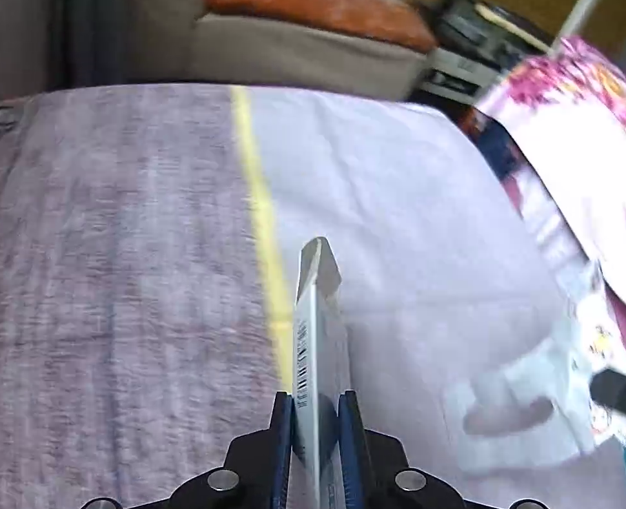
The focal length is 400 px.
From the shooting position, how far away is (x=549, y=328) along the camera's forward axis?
26.7 cm

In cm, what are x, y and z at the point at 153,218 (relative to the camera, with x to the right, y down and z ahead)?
(-9.2, -2.3, 21.7)

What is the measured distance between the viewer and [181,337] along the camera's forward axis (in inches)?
7.09

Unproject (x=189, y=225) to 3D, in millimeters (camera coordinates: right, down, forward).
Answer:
(-71, -18, 221)

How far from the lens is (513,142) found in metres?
0.692

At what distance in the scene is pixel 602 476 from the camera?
200 mm

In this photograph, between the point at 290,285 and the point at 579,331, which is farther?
the point at 290,285

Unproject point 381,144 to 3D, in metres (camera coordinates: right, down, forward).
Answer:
(0.059, -0.096, 0.332)

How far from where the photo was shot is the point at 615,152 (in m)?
0.499

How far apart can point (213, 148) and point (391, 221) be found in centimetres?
13.4

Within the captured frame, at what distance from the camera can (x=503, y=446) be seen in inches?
6.76

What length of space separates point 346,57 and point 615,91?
0.677 m

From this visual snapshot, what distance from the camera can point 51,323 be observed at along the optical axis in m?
0.162

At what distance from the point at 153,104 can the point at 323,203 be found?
15.8 centimetres

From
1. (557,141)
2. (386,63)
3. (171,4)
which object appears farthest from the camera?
(386,63)

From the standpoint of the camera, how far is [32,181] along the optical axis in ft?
0.681

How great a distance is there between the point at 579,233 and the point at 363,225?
1.564ft

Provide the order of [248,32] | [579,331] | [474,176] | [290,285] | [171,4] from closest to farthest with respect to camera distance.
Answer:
[579,331] < [290,285] < [474,176] < [171,4] < [248,32]

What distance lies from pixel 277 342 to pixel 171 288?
0.201 ft

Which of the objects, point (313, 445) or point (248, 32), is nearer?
point (313, 445)

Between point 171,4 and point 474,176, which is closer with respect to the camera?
point 474,176

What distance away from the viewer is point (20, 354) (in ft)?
0.486

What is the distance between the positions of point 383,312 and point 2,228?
0.234m
